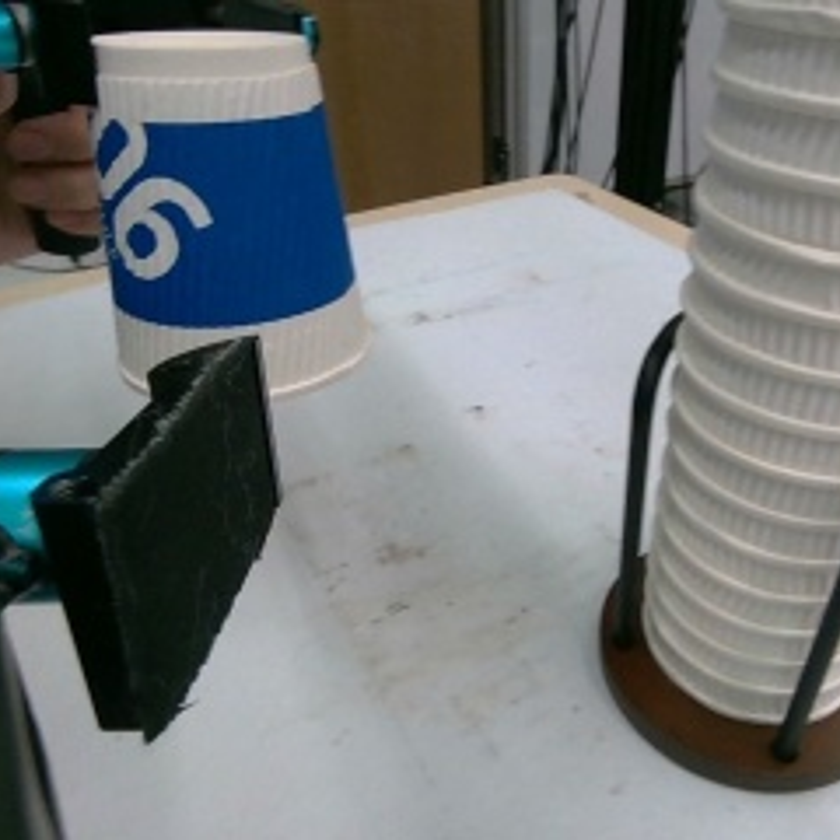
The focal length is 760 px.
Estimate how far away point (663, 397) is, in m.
0.436
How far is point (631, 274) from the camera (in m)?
0.570
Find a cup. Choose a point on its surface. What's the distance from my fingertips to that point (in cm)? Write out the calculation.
Where the fingertips would meet: pixel (566, 477), depth: about 11.2 cm
Cup: pixel (222, 201), depth: about 19.6 cm
Forward = object depth - fingertip depth = 19.6 - 11.2 = 8.4 cm
Right of the fingertips: about -8.2 cm
Down from the fingertips: about -6.5 cm
Total distance = sqrt(forward^2 + right^2 + down^2) = sqrt(8.4^2 + (-8.2)^2 + (-6.5)^2) = 13.4 cm
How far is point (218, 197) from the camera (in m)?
0.195
